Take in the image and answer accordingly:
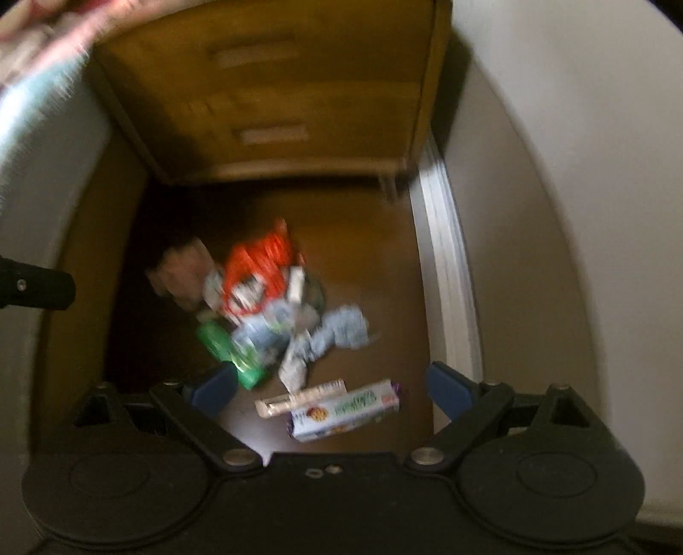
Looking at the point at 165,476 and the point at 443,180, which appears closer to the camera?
the point at 165,476

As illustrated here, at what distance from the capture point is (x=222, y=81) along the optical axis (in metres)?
0.325

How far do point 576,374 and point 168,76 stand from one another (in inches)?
22.00

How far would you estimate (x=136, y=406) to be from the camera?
77 mm

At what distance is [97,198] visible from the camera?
341mm

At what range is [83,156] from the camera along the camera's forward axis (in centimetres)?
29.2

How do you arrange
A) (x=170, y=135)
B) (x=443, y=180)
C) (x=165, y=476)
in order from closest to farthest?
(x=165, y=476) → (x=170, y=135) → (x=443, y=180)

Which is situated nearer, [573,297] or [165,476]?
[165,476]

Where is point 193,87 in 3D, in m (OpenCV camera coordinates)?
(-0.181, -0.279, 0.326)

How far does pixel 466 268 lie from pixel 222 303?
39.2 centimetres

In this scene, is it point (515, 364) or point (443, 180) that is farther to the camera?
point (443, 180)

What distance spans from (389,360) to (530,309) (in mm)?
270

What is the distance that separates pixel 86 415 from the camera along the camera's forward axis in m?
0.065

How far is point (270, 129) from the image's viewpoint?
417 millimetres

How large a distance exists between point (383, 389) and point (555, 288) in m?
0.292

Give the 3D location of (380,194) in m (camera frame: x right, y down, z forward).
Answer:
(0.106, -0.205, 0.612)

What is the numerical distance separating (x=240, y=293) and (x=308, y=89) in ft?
1.046

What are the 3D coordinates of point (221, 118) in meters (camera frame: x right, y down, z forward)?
(-0.154, -0.256, 0.386)

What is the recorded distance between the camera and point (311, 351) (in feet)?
1.598

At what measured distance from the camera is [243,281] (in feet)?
1.613

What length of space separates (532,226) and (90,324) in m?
0.550

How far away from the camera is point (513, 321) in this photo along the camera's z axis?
323mm

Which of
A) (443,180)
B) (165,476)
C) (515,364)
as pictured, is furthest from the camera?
(443,180)
